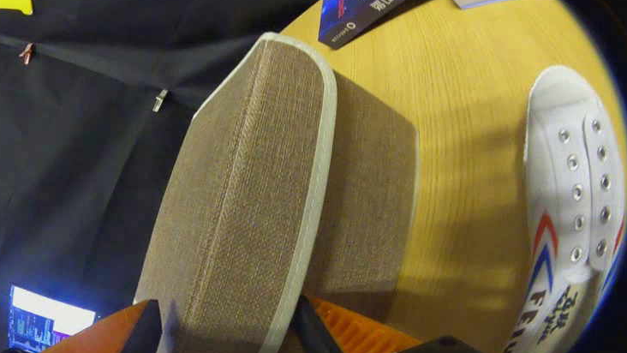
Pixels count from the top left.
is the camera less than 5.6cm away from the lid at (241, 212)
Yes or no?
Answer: No.
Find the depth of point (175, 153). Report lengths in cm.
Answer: 99.7cm.
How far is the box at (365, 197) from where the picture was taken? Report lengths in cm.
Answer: 19.9cm.
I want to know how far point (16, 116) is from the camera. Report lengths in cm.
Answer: 59.1cm.
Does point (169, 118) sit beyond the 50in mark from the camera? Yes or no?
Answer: No.
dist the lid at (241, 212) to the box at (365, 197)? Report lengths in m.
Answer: 0.102m.
